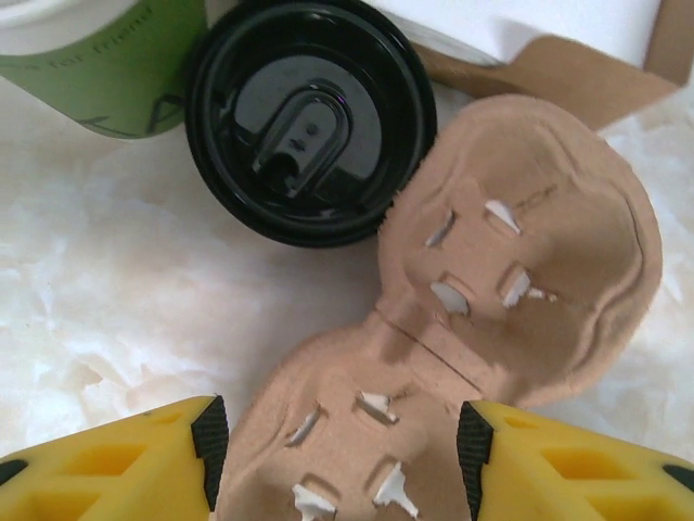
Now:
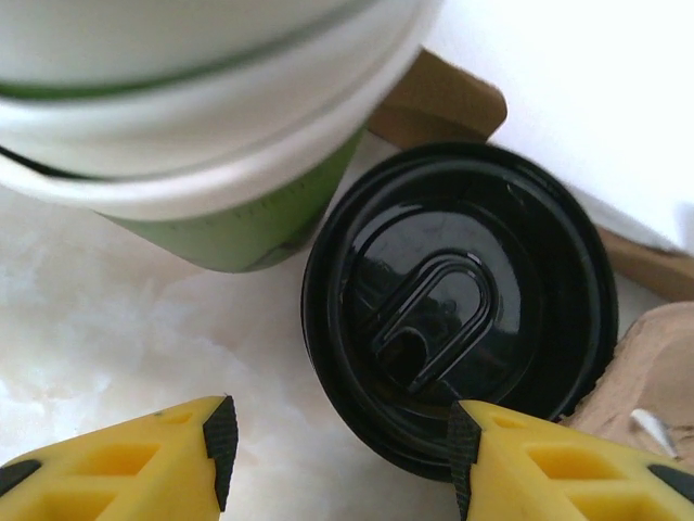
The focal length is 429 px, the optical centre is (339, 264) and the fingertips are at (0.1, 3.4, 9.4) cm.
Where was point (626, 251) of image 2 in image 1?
[465, 72]
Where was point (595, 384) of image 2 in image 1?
[419, 165]
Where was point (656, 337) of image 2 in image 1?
[468, 125]
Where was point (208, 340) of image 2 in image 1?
[139, 200]
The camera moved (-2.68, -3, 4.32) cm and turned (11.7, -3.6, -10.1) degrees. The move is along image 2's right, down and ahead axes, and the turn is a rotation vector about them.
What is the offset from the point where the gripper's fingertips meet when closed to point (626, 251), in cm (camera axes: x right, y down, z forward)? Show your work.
Same point in image 1: (465, 72)
Lens distortion: small
Without the rotation = (465, 72) rotated by (-11.7, 3.6, 10.1) degrees = (509, 192)
Shift in x = 509 - 626 = -117 px
Pixels from centre = 509 - 339 = 170 px
Depth = (focal length * move right - pixels from centre * move ahead) / shift = (429 * (-2.68) - 170 * 4.32) / (-117) = (-1149.72 - 734.4) / (-117) = -1884.12 / (-117) = 16.1 cm
Right of the camera = (x - centre x) * depth / focal length = (626 - 339) * 16.1 / 429 = 10.8 cm
Down from the camera = (y - centre y) * depth / focal length = (251 - 264) * 16.1 / 429 = -0.5 cm
From the fingertips = (right, down, depth) - fingertips = (10.8, -0.5, 16.1) - (0.1, 3.4, 9.4) = (10.7, -3.9, 6.7) cm
Is that point where the fingertips would close? no
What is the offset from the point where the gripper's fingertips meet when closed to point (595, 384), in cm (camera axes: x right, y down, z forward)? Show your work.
Same point in image 1: (419, 165)
Lens distortion: small
Without the rotation = (419, 165) rotated by (-11.7, 3.6, 10.1) degrees = (454, 271)
Shift in x = 454 - 595 = -141 px
Pixels from centre = 454 - 339 = 115 px
Depth = (focal length * move right - pixels from centre * move ahead) / shift = (429 * (-2.68) - 115 * 4.32) / (-141) = (-1149.72 - 496.8) / (-141) = -1646.52 / (-141) = 11.7 cm
Right of the camera = (x - centre x) * depth / focal length = (595 - 339) * 11.7 / 429 = 7.0 cm
Down from the camera = (y - centre y) * depth / focal length = (384 - 264) * 11.7 / 429 = 3.3 cm
From the fingertips = (right, down, depth) - fingertips = (7.0, 3.3, 11.7) - (0.1, 3.4, 9.4) = (6.9, -0.1, 2.3) cm
Is that point where the fingertips would close? no
